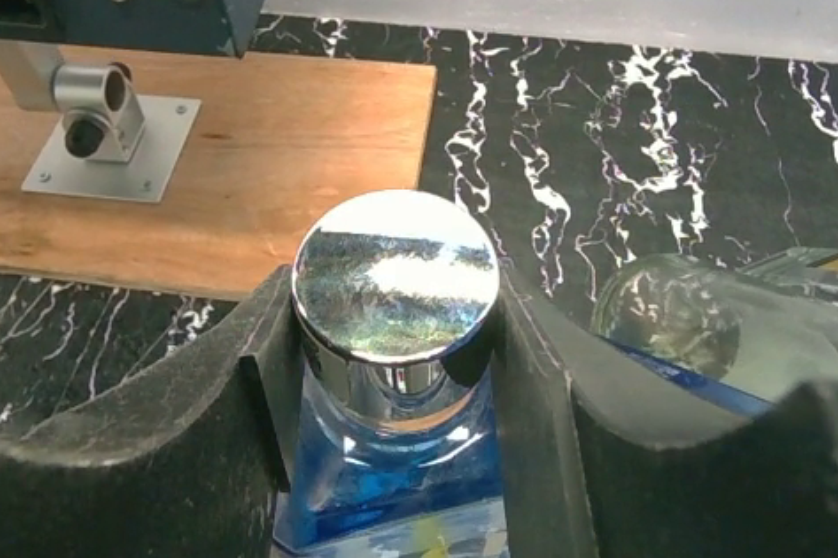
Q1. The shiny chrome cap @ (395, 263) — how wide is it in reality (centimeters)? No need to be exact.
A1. 3 centimeters or so.

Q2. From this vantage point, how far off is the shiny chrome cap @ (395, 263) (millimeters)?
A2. It's 123 millimeters away.

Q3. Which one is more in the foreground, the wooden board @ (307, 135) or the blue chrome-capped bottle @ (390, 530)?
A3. That's the blue chrome-capped bottle.

